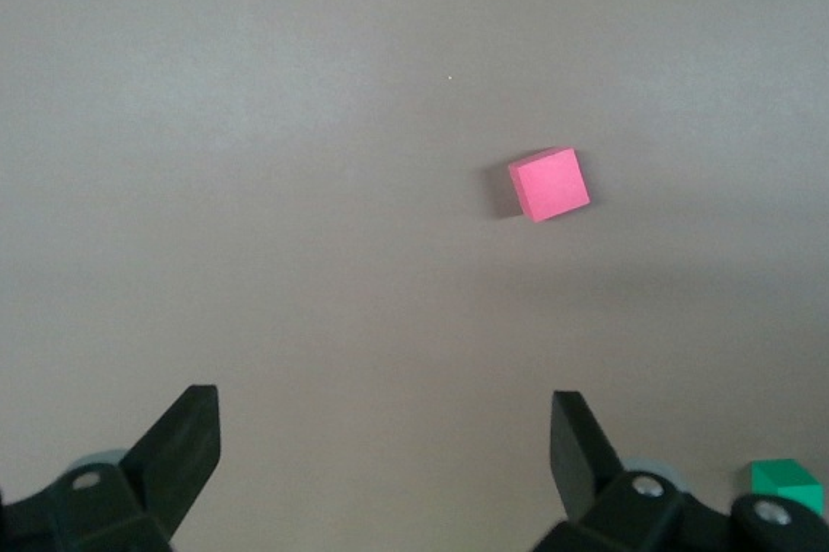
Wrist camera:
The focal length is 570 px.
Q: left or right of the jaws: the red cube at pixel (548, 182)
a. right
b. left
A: a.
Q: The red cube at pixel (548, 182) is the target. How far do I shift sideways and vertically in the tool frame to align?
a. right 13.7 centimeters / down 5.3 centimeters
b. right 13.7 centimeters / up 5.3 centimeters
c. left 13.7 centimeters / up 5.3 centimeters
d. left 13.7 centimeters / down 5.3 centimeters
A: b.
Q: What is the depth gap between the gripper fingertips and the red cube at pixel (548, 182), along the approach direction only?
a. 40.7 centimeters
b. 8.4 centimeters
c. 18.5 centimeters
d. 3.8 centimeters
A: a.
